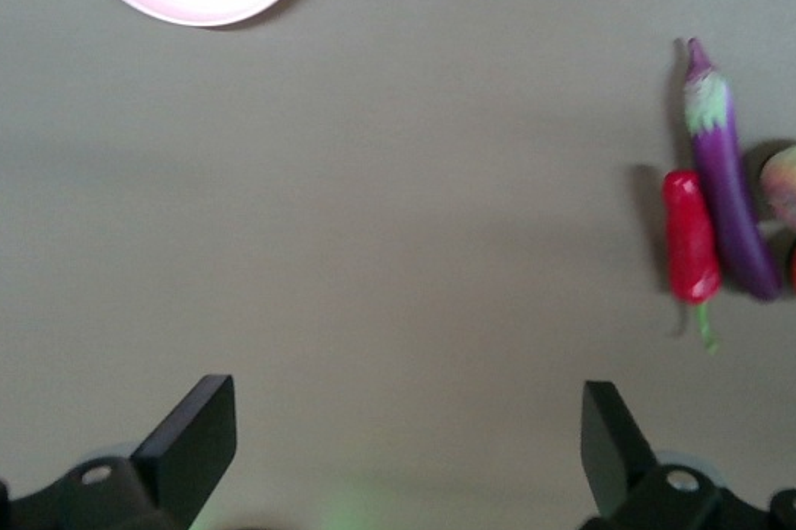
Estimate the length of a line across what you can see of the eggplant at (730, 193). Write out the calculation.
True span ≈ 23.9 cm
Edges: (688, 41), (759, 298)
Span in the image = √((759 − 688)² + (298 − 41)²) = 267 px
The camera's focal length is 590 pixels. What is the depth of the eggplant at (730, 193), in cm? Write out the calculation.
Depth = focal length × true span ÷ span in the image = 590 × 23.9 ÷ 267 = 52.8 cm
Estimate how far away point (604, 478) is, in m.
0.129
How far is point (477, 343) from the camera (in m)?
0.568
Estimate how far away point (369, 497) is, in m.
0.613
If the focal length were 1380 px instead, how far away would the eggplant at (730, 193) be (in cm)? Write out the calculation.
Depth = focal length × true span ÷ span in the image = 1380 × 23.9 ÷ 267 = 123.5 cm
